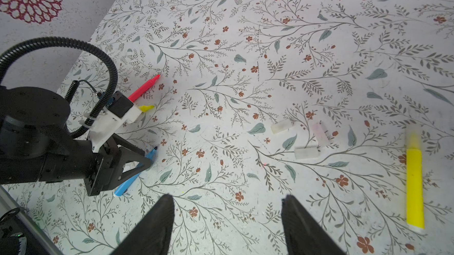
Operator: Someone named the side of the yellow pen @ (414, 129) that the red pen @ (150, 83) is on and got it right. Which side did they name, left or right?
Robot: left
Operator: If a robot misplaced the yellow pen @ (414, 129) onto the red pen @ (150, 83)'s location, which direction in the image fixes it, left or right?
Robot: right
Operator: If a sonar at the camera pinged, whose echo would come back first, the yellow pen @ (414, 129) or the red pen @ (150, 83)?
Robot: the yellow pen
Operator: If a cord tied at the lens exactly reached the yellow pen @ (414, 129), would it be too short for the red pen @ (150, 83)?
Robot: yes
